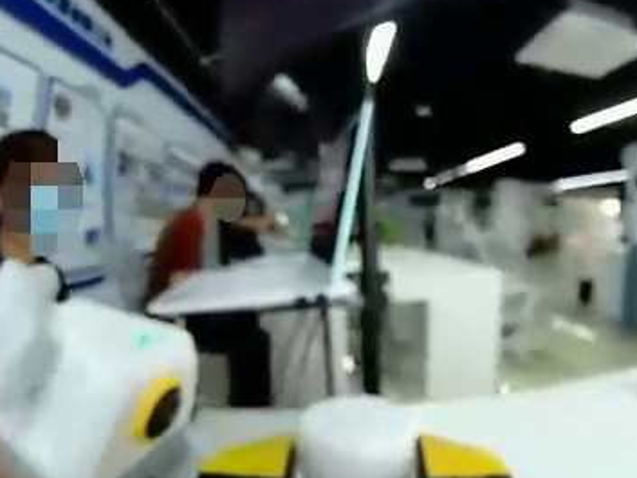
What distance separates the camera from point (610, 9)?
1.812m

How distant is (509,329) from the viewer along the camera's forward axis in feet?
7.281

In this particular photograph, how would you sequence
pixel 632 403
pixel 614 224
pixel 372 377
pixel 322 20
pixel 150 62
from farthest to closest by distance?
1. pixel 614 224
2. pixel 150 62
3. pixel 372 377
4. pixel 322 20
5. pixel 632 403

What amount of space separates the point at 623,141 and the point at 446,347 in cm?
412.0

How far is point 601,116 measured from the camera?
351.3 cm

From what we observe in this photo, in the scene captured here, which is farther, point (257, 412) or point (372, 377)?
point (372, 377)

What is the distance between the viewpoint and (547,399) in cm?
41.1

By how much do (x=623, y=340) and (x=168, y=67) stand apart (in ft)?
15.954

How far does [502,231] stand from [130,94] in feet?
14.172

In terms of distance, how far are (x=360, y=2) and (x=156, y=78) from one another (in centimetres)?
315.1

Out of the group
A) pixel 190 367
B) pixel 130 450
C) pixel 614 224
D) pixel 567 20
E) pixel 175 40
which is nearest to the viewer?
pixel 130 450

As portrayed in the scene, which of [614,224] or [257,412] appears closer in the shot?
[257,412]

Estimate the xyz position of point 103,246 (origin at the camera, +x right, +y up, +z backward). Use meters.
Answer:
(-1.422, -0.021, -2.258)

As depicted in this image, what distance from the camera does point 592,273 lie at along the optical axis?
358.6 centimetres

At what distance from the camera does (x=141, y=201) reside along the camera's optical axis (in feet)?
9.302

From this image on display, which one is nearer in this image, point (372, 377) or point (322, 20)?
point (322, 20)

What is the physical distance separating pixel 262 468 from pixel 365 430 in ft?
0.097

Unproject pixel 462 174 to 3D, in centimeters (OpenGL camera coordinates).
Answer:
(181.4, 85.0, -459.4)

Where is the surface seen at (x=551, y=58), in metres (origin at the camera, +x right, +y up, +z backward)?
(1.932, 1.603, -2.584)

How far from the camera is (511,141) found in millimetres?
4466

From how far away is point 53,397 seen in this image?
0.085 metres

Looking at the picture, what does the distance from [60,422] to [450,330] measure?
1.885 m

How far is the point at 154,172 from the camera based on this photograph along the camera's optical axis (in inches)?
121.14
